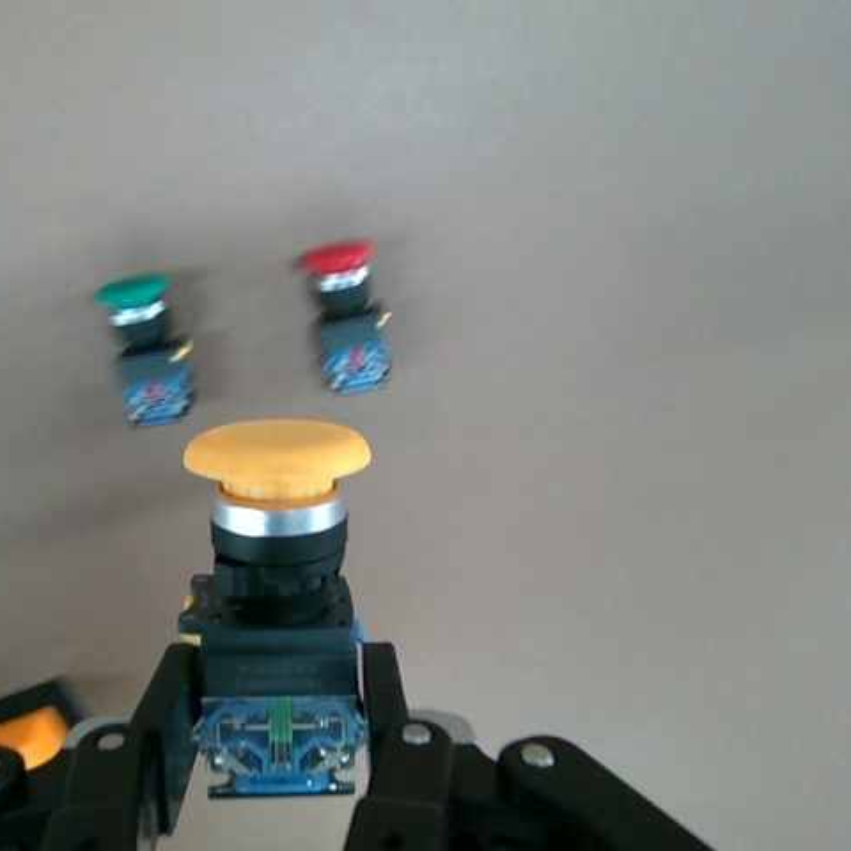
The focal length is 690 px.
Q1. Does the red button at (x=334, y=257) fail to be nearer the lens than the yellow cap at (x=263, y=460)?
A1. Yes

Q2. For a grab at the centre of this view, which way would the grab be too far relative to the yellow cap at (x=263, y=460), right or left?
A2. Right

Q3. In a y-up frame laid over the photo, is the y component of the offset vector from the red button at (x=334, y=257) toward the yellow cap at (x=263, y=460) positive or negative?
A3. Negative

